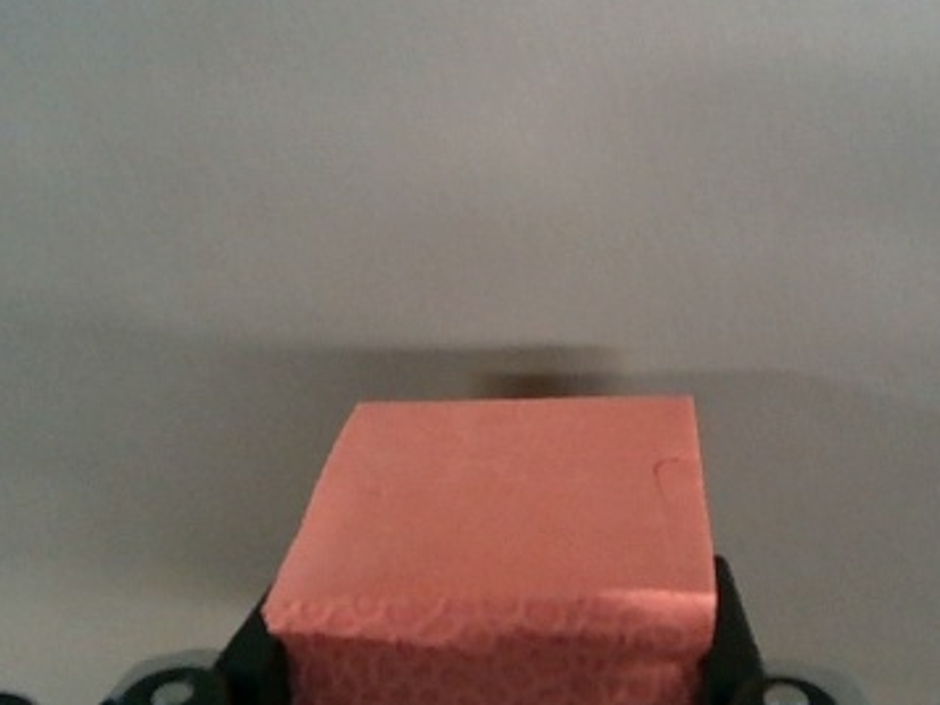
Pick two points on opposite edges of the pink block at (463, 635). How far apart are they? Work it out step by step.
True size ~ 5.5 cm
Edge pixels: (275, 635), (708, 635)
Apparent size = 708 - 275 = 433 px
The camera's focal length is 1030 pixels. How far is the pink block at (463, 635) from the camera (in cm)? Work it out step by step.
Distance from the camera = focal length * true size / apparent size = 1030 * 5.5 / 433 = 13.1 cm
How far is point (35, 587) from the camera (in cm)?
23.7
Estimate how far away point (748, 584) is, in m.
0.23
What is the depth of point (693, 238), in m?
0.20
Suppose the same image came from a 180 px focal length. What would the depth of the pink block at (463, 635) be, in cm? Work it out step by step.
Distance from the camera = focal length * true size / apparent size = 180 * 5.5 / 433 = 2.3 cm
